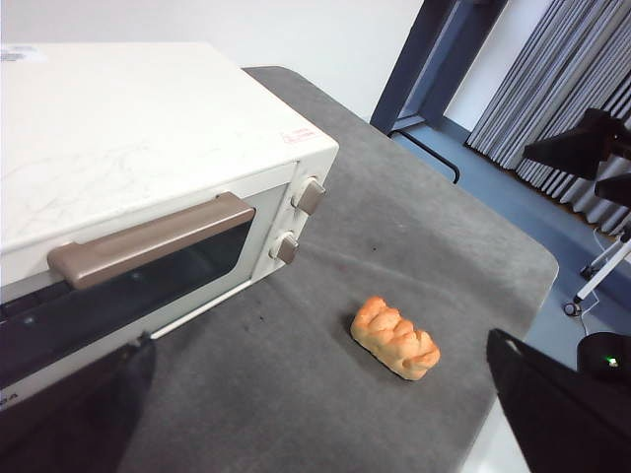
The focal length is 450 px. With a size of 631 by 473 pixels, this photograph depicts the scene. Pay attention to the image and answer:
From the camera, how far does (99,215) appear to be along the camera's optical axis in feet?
0.849

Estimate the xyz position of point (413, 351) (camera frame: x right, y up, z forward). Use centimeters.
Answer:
(10.1, -12.7, 49.8)

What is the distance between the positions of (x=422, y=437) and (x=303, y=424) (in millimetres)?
135

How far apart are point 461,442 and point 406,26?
1370 mm

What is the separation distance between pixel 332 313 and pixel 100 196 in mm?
345

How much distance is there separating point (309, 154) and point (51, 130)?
0.651 feet

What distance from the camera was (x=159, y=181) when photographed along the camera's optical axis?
0.298 meters

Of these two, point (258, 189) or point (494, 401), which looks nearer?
point (258, 189)

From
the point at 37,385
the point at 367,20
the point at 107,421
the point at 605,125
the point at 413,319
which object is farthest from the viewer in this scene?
the point at 367,20

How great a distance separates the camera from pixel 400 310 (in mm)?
610

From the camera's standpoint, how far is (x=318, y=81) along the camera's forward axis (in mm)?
1314

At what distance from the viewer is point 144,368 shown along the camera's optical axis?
0.115m

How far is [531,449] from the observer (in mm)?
99

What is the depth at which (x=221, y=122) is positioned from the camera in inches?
15.07

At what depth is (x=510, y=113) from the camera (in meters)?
3.106

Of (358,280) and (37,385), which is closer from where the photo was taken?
(37,385)

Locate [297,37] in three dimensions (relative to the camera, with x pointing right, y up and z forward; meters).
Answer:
(-0.064, 0.497, 1.120)
